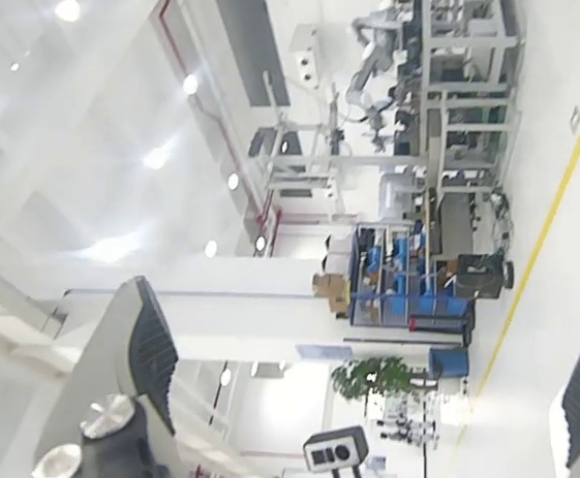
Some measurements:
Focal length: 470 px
Input: is the spot at x=444, y=227 closer than 2 m to the camera
Write 1 for yes and 0 for no.
Output: 0
Input: Looking at this photo, what's the depth of the spot at x=456, y=256 (metres)? Digits only.
Output: 4.49
Input: How far does the camera sit from the spot at x=247, y=191 (metres)? Digits only.
Output: 8.70
